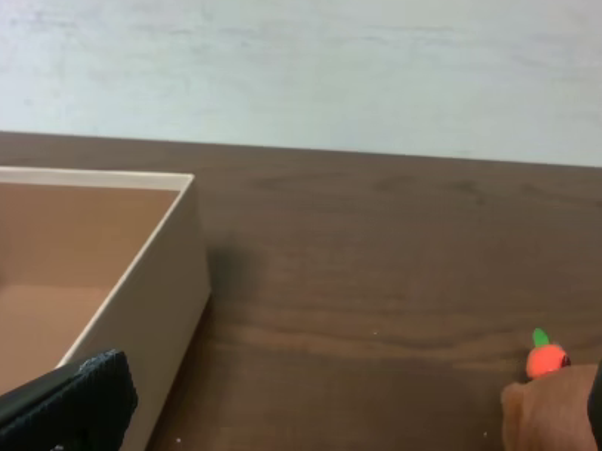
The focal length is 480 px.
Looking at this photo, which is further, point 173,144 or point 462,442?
point 173,144

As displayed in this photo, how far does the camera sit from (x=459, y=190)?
52.2 cm

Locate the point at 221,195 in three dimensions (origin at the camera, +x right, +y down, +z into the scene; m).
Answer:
(-0.082, -0.031, 0.517)

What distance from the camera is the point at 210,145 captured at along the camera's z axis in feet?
2.08

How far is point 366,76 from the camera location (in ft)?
1.81

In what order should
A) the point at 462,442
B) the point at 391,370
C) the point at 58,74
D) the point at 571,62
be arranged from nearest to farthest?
the point at 462,442, the point at 391,370, the point at 571,62, the point at 58,74

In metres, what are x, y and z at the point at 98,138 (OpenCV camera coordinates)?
(-0.261, -0.114, 0.653)

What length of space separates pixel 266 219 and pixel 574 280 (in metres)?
0.28

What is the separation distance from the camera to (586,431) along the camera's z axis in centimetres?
19.0

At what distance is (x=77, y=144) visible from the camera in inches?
25.18

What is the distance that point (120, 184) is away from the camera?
1.123 ft

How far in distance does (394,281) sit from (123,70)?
0.42 metres

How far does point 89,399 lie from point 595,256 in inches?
17.40

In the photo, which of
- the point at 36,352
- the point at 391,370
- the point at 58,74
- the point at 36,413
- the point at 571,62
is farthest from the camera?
the point at 58,74

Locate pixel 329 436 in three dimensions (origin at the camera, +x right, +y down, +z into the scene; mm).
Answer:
(17, 121, 275)

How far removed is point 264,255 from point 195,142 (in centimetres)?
26.8

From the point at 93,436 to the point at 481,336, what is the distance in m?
0.30

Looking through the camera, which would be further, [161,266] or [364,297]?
[364,297]

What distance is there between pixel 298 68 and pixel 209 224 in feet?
0.71

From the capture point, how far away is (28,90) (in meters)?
0.63

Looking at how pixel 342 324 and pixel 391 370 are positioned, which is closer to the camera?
pixel 391 370

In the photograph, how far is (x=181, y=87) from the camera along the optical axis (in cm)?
59.6

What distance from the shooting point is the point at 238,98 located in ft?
1.94
